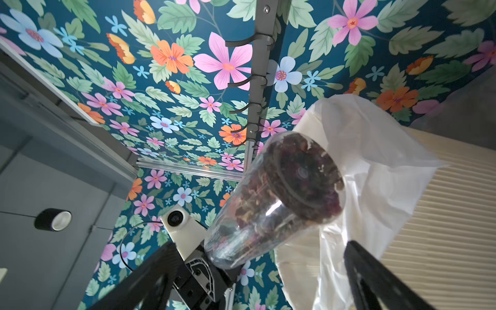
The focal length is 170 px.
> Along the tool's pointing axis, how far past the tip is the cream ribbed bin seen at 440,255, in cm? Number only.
4.8
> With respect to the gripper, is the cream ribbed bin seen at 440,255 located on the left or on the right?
right
